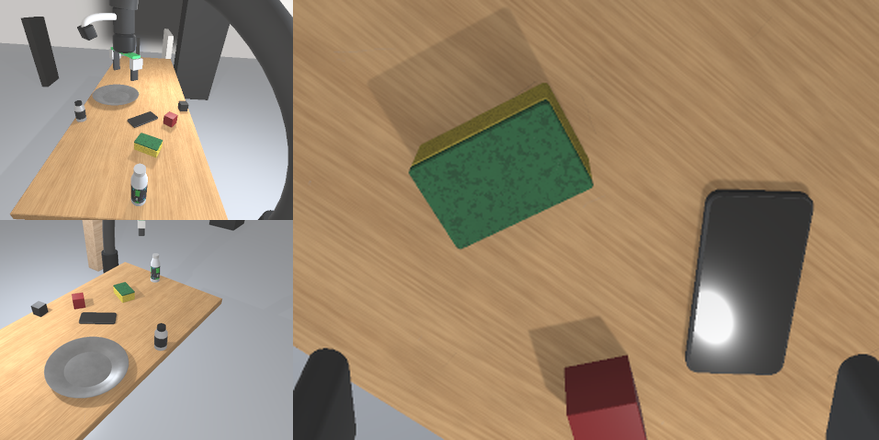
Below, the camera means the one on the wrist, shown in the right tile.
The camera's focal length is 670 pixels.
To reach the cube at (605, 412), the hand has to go right.
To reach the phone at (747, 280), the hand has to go right.
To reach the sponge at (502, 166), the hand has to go left.
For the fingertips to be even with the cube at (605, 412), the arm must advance 26 cm.
